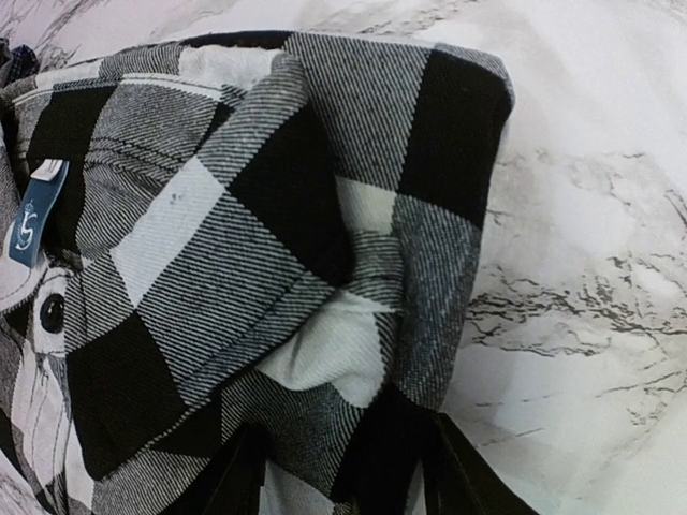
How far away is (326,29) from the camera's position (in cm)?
11.5

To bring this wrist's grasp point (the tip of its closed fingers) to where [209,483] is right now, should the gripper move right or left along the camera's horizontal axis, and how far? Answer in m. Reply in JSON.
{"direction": "left", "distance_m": 0.026}

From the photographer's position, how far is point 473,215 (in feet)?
0.243

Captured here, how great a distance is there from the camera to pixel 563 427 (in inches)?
3.29

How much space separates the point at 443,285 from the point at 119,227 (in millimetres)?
84

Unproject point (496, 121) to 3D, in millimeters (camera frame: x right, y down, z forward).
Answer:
(38, -31, 77)

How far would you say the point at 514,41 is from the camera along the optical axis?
0.095 m

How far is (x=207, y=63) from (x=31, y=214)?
0.241ft

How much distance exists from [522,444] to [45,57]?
1.123ft

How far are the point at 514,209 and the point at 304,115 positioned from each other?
0.203 ft

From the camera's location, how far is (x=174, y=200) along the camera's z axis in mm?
78

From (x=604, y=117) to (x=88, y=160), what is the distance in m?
0.156

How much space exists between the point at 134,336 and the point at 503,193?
0.102m

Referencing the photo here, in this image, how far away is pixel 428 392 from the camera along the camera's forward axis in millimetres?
78

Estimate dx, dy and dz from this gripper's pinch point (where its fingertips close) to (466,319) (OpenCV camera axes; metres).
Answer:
(0.035, -0.034, 0.001)

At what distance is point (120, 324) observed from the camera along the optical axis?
79 mm

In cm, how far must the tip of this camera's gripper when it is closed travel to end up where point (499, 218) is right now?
7.6

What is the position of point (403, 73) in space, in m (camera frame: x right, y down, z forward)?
(0.016, -0.041, 0.077)

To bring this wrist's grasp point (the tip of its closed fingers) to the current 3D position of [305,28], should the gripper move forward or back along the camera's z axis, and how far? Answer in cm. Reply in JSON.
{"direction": "forward", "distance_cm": 2.4}

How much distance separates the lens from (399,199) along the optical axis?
78 mm

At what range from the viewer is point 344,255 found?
75 millimetres

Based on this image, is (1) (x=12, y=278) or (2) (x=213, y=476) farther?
(1) (x=12, y=278)

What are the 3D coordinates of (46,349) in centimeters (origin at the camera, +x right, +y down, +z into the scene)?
(-9.1, 3.0, 9.0)
